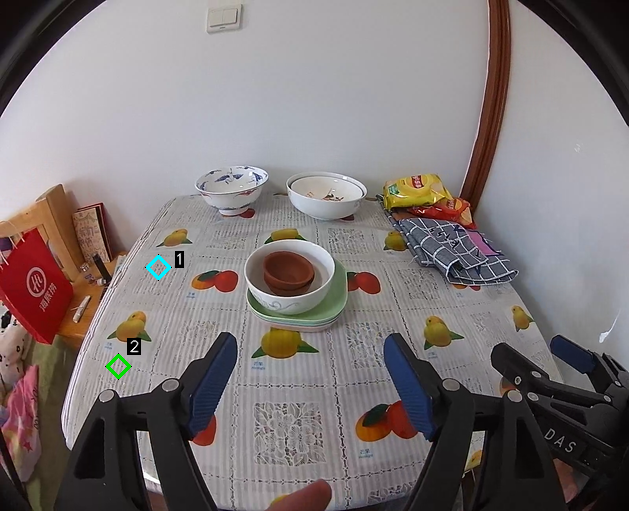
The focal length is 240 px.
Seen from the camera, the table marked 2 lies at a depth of 25 centimetres.
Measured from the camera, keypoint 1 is 40 centimetres away.
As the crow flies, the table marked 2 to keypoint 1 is 21 centimetres.
